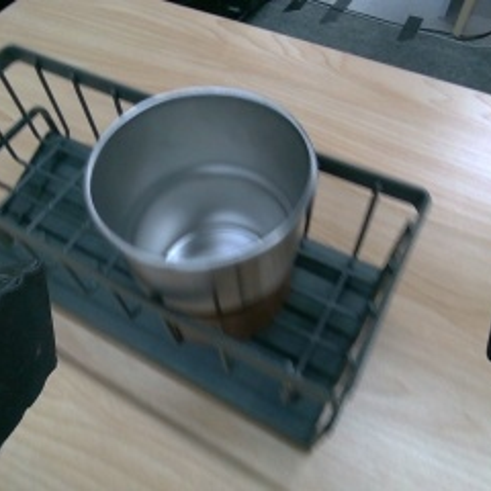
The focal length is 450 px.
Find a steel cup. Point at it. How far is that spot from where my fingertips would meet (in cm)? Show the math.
Where the fingertips would meet: at (267, 271), depth ≈ 11.2 cm
Steel cup: at (203, 205), depth ≈ 21.3 cm
Forward = object depth - fingertip depth = 21.3 - 11.2 = 10.1 cm
Right of the fingertips ≈ -2.3 cm
Down from the fingertips ≈ -2.5 cm
Distance = sqrt(forward^2 + right^2 + down^2) = sqrt(10.1^2 + (-2.3)^2 + (-2.5)^2) = 10.7 cm
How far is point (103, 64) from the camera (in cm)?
39.7
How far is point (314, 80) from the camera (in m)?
0.365
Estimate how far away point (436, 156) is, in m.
0.314
